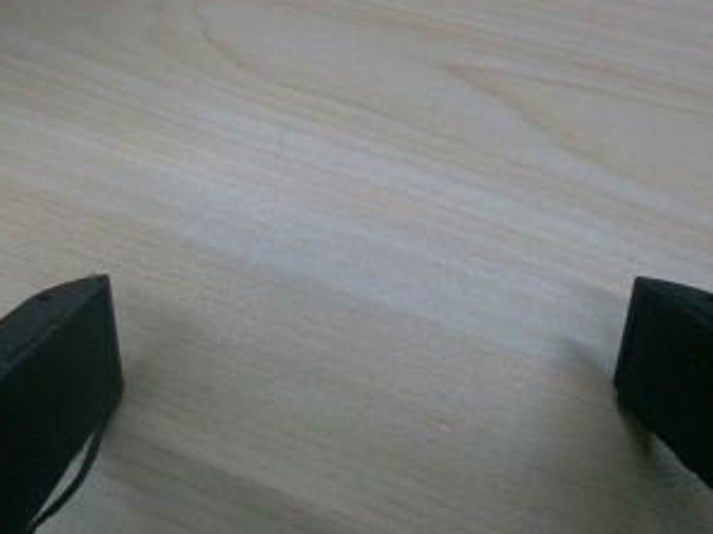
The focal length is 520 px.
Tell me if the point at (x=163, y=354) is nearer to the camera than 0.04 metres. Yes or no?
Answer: no
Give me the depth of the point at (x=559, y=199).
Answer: 0.120 metres
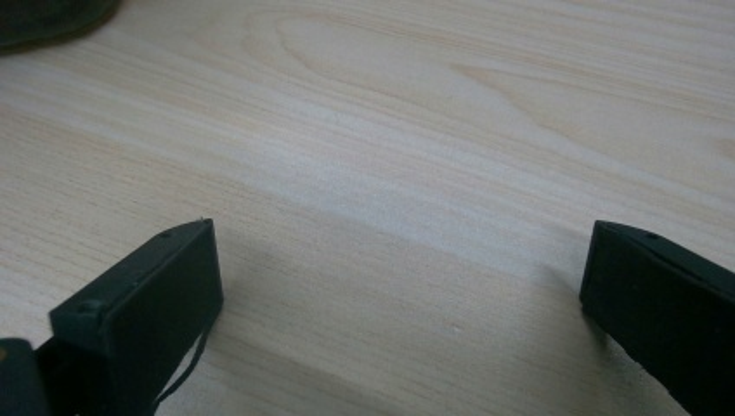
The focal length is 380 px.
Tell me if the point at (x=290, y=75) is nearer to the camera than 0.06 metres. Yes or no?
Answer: no
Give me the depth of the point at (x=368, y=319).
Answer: 0.095 metres
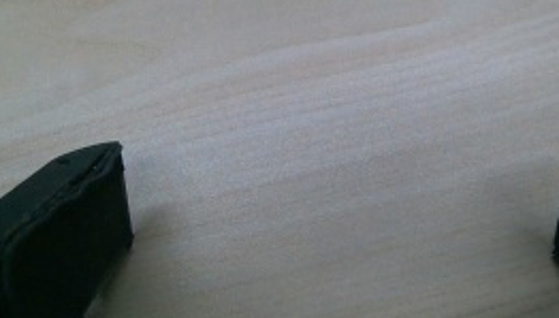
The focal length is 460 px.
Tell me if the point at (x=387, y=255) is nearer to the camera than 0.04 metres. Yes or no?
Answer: no
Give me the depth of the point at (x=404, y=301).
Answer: 0.097 metres
